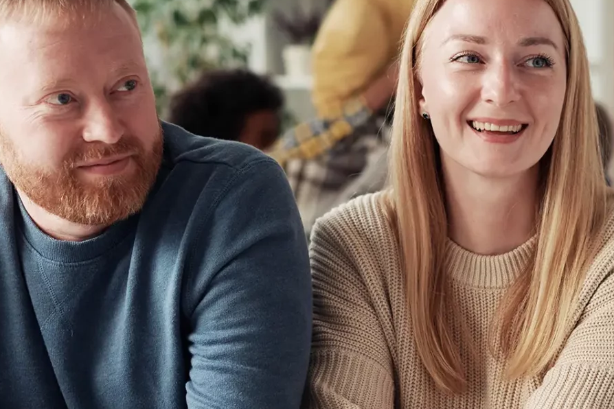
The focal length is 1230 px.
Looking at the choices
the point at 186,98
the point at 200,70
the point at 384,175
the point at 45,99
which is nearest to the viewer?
the point at 45,99

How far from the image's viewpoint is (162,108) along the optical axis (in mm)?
4758

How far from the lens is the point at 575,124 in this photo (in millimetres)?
1403

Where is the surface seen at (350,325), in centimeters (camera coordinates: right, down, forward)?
(5, 13, 136)

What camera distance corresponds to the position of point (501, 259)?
141cm

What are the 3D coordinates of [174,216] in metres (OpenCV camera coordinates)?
(-0.14, 0.01, 1.27)

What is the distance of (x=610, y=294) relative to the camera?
1297mm

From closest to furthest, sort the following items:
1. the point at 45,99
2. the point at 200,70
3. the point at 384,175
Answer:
the point at 45,99 → the point at 384,175 → the point at 200,70

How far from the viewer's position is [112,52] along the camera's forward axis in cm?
124

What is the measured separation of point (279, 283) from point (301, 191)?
1.98 metres

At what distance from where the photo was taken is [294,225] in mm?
1288

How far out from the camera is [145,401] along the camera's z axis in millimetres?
1274

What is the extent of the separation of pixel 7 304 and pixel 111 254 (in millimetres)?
120

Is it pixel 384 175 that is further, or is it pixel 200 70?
pixel 200 70

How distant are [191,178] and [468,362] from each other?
1.25 feet

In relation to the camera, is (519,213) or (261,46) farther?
(261,46)

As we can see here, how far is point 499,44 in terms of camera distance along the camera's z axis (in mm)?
1348

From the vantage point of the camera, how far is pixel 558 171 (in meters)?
1.40

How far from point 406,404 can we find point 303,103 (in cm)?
389

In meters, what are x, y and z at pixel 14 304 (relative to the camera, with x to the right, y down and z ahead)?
(-0.30, 0.10, 1.28)

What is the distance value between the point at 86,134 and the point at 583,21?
3290 mm

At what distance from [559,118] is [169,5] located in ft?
11.4

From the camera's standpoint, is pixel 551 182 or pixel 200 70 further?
pixel 200 70
